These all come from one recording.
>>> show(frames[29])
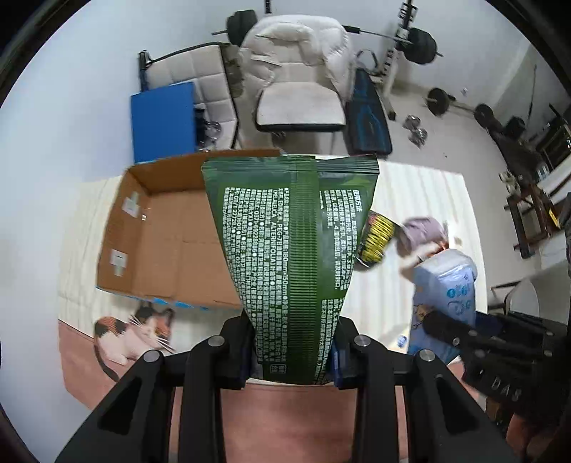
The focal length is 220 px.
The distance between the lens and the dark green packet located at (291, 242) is 3.3 in.
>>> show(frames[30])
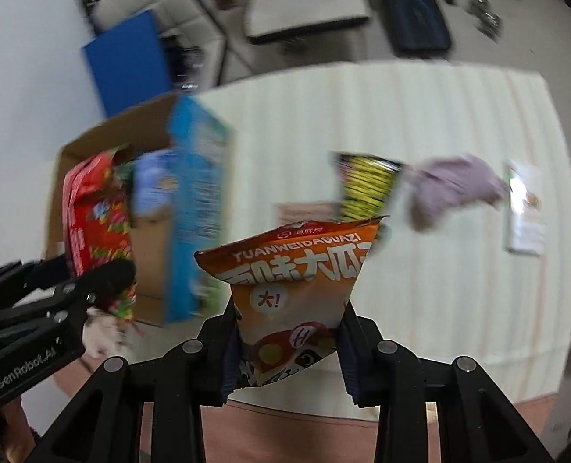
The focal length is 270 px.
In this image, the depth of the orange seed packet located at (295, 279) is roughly 3.4 in.
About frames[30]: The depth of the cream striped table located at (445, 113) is 10.8 in.
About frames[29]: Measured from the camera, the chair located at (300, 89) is 40.8 in away.
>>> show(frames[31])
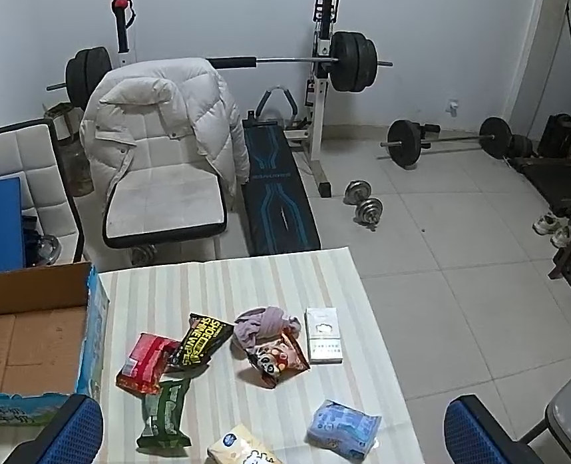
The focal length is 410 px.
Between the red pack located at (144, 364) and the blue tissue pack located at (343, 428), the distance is 14.3 in.
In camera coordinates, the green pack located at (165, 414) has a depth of 24.0 in.
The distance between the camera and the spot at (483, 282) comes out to 74.3 in.
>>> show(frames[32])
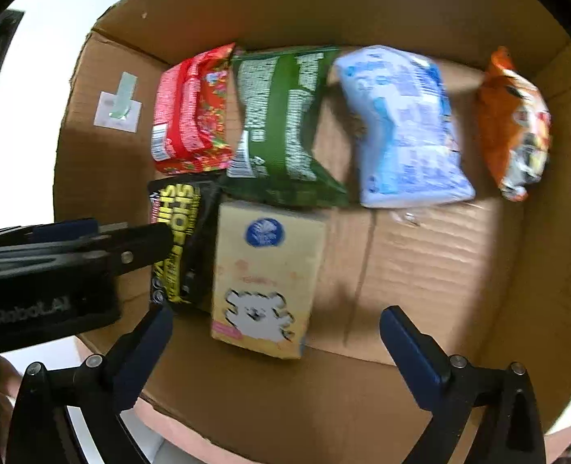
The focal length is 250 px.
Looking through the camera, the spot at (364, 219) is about 6.3 in away.
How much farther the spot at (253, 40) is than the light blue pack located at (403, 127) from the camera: 1.8 in.
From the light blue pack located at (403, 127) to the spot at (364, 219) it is 2.8 in.
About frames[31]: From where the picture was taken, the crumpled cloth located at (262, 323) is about 29.0 in away.
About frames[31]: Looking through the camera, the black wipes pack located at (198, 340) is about 28.0 in away.
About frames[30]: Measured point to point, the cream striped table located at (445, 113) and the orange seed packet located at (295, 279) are 12.4 in apart.
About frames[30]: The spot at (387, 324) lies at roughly 11.0 in from the camera.
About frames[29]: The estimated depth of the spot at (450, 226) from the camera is 17.3 in.
